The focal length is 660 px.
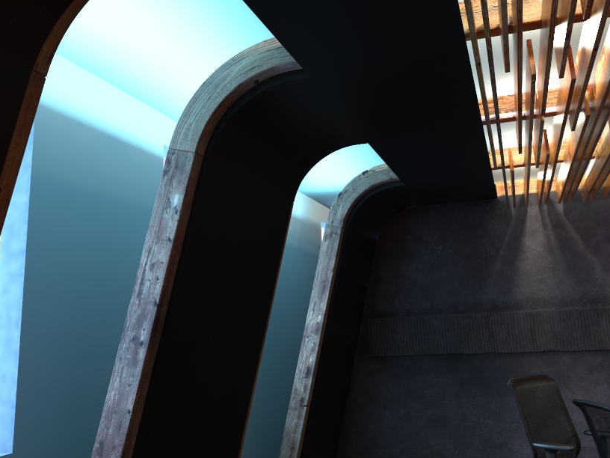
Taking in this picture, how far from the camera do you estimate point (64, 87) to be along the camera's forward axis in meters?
4.46

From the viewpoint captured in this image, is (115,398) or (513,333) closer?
(115,398)

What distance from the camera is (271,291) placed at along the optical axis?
515cm

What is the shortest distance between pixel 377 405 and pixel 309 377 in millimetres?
1745

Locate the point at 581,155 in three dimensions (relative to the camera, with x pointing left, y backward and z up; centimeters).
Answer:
(-224, -529, 60)

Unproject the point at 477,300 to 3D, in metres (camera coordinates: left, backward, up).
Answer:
(-2.03, -7.91, -0.83)

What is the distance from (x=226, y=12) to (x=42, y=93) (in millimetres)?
1364

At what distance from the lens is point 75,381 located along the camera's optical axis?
4.44 metres

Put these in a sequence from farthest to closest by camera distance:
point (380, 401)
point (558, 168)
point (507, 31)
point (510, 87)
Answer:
point (558, 168) → point (380, 401) → point (510, 87) → point (507, 31)

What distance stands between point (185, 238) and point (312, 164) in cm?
169

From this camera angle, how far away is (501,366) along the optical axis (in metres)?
7.75

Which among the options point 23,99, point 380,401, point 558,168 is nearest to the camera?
point 23,99

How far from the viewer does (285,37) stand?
311 cm

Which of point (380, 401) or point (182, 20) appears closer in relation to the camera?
point (182, 20)

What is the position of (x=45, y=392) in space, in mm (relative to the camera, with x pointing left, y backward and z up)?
(1589, -4157, -991)

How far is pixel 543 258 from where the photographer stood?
7.73 meters

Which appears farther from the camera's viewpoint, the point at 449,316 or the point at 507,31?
the point at 449,316

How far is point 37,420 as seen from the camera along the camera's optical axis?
13.4 ft

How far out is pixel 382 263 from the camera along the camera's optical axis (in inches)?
327

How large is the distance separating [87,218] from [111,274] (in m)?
0.48

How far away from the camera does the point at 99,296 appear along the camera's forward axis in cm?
474

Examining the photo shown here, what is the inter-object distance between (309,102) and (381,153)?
1.48 meters

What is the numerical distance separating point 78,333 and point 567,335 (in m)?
5.41
